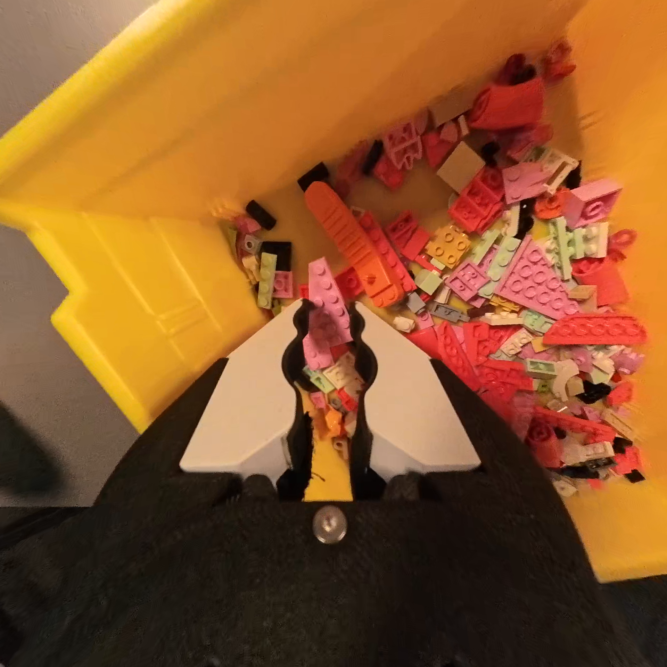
- Is the spot at pixel (151, 171) more than 4.2 cm from where the picture was taken?
- yep
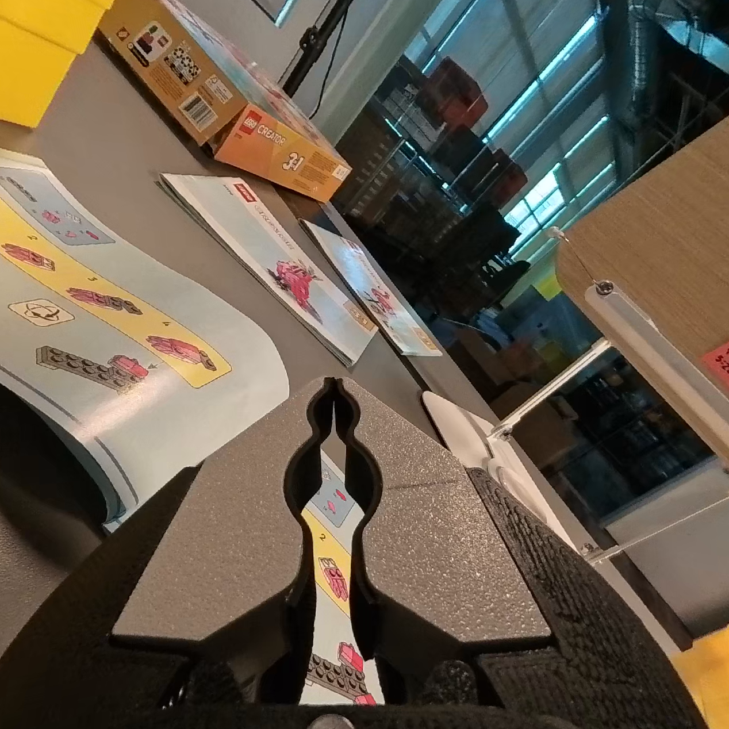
- Is the spot at pixel (647, 599) more than 200 cm from where the picture was taken?
- yep
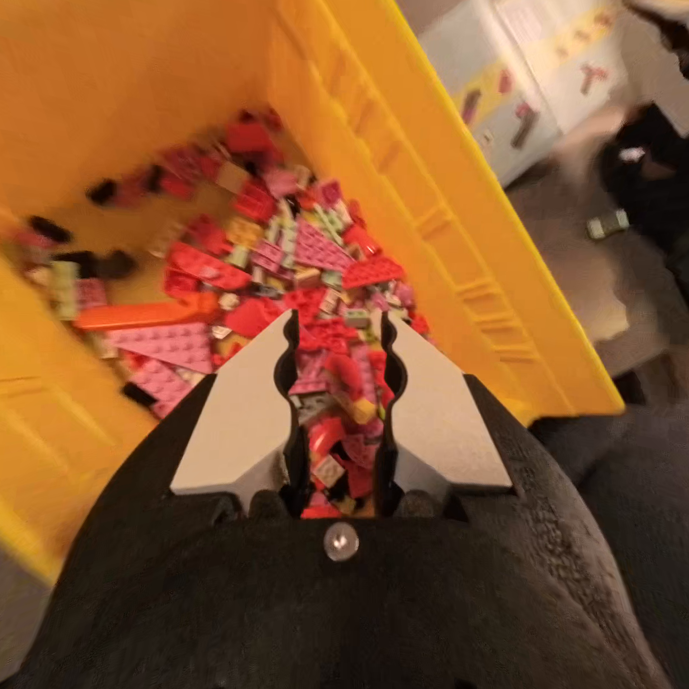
- Is the spot at pixel (187, 365) more than 29 cm from where the picture was taken?
- nope
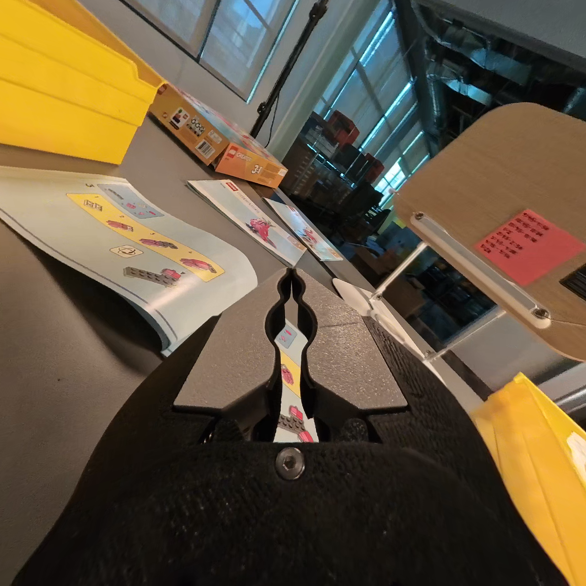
- Is the spot at pixel (365, 109) more than 900 cm from where the picture was taken?
- nope
